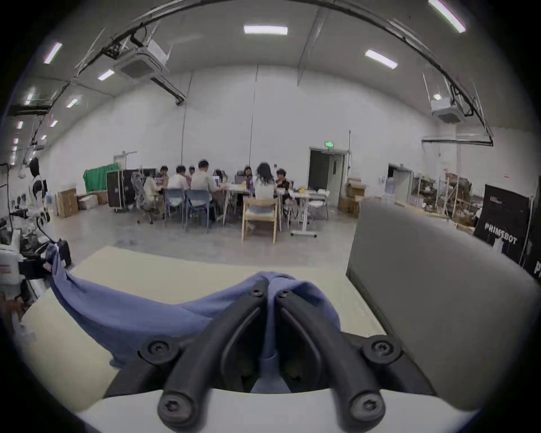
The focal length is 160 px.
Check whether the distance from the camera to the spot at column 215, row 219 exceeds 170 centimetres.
Yes
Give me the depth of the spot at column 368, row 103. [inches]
187.6
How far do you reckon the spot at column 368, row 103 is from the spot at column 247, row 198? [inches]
264.2
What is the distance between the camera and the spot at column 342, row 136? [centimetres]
519.3
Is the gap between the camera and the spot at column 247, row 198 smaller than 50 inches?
No
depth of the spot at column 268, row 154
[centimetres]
529.9
